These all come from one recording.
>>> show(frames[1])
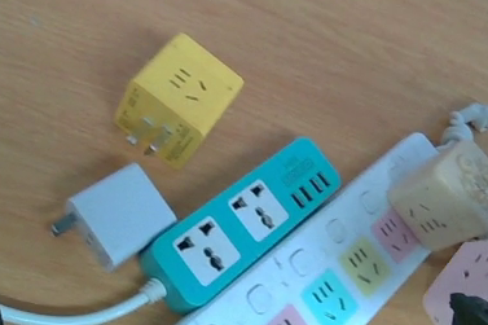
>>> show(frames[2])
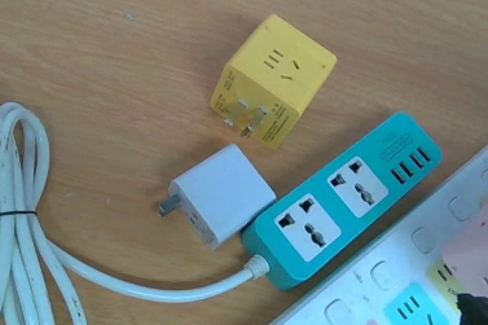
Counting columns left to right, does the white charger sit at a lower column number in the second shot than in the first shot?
no
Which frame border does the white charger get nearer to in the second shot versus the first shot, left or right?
right
